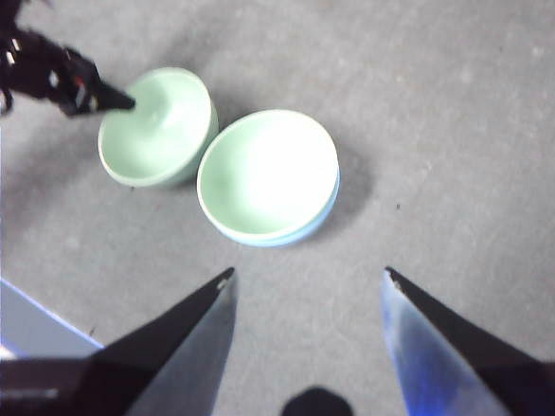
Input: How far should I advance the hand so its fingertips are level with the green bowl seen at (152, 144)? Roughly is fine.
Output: About 0.37 m
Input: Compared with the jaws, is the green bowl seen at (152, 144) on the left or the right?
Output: Left
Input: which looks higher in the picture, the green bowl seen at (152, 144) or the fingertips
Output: The green bowl seen at (152, 144)
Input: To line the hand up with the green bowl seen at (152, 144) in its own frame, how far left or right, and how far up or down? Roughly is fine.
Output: 0.18 m to the left and 0.05 m down
